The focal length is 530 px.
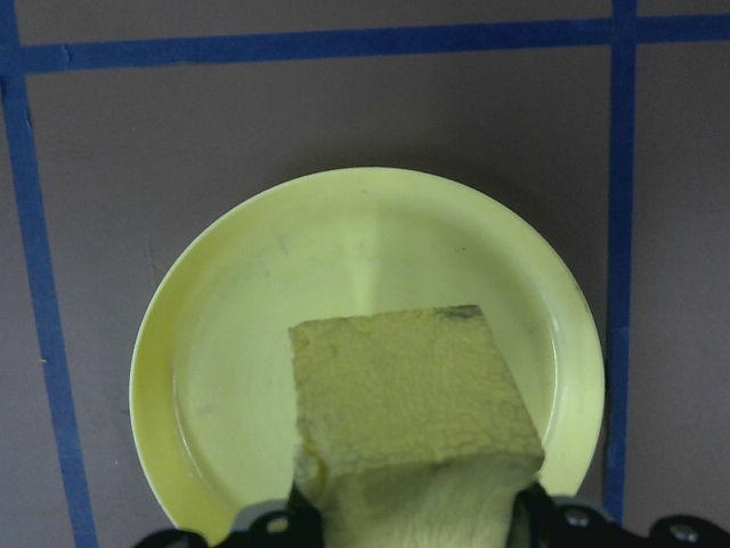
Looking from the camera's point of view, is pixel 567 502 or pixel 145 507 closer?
pixel 567 502

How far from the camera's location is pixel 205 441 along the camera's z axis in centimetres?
22.2

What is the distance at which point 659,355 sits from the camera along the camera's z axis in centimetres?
22.8

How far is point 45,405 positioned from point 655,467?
0.27m

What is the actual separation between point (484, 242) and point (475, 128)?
45mm

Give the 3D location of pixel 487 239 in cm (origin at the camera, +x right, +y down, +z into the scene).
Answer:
(4.6, -1.3, 20.5)

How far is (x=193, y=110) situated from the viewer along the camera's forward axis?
0.20m

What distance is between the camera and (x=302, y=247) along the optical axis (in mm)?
209

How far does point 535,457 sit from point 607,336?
0.401ft

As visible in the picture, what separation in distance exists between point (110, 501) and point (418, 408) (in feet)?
0.57

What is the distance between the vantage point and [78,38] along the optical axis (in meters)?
0.20

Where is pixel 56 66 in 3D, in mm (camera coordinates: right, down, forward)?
(-117, -78, 197)

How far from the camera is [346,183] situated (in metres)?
0.20

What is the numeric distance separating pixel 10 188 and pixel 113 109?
0.05m

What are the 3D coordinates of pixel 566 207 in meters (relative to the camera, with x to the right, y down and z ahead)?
(0.080, -0.027, 0.215)

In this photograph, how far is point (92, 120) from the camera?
201 mm

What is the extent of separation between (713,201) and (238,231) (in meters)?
0.19

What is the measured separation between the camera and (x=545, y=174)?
21.2 centimetres

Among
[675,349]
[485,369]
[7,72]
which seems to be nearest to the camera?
[485,369]

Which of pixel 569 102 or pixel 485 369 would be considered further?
pixel 569 102

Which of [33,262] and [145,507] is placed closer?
[33,262]

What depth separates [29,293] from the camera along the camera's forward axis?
212 millimetres

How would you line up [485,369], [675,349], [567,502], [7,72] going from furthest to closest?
[675,349] → [7,72] → [485,369] → [567,502]
